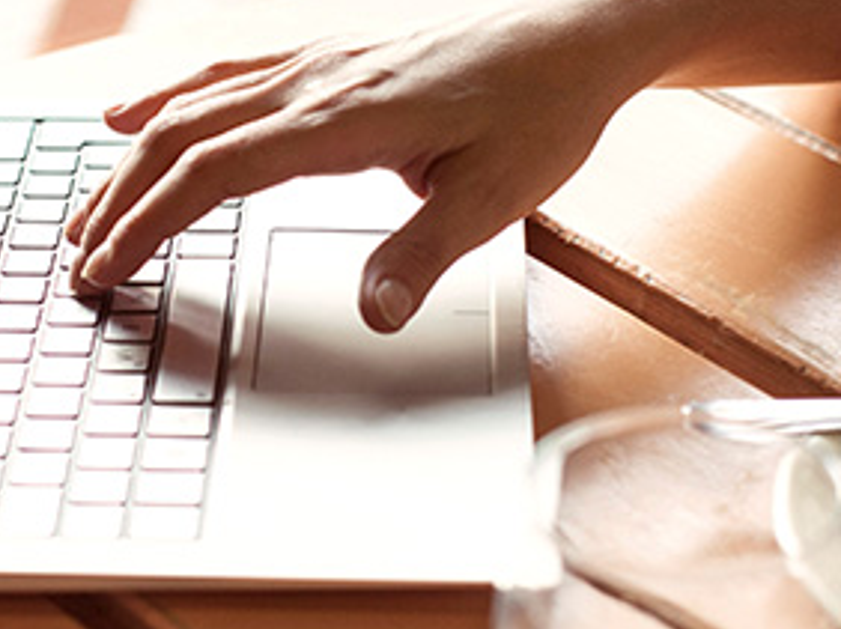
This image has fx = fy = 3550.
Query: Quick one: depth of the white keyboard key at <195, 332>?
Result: 42.6 in
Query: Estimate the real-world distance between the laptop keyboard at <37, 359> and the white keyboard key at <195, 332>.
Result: 1.9 in
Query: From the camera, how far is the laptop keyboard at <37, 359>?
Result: 42.3 in
